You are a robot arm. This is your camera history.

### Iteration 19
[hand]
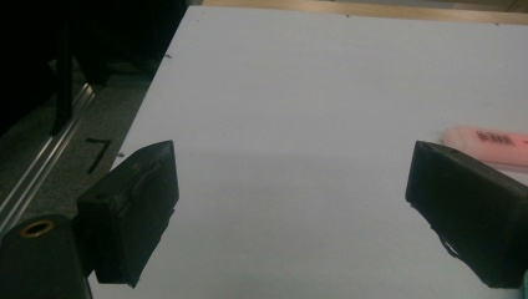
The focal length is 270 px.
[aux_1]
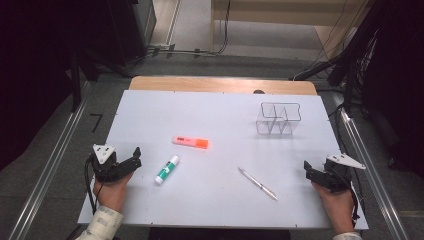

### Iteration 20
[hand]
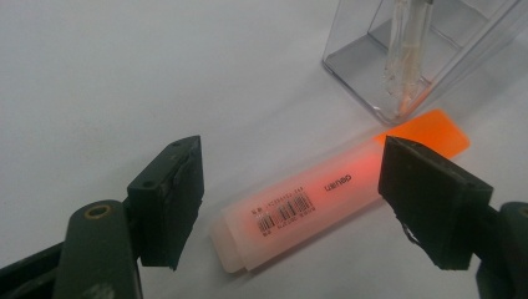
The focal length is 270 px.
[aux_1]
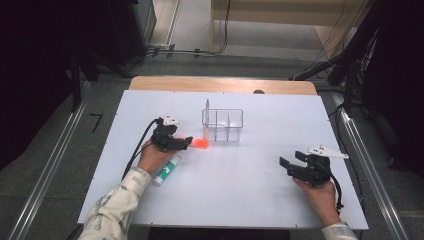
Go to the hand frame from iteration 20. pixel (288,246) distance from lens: 104 millimetres
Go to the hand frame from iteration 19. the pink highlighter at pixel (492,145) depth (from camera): 184 millimetres
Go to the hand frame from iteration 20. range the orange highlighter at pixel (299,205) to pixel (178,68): 106 millimetres
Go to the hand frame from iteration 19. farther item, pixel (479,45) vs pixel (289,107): Pixel (479,45)
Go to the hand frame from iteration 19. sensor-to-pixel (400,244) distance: 148 millimetres
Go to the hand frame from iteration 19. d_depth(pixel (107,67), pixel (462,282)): 1052 millimetres
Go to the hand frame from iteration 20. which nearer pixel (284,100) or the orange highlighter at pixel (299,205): The orange highlighter at pixel (299,205)
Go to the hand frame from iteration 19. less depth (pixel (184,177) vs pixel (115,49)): Pixel (184,177)
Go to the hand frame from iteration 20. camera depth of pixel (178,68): 156 millimetres
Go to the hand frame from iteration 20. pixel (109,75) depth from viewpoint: 152 millimetres
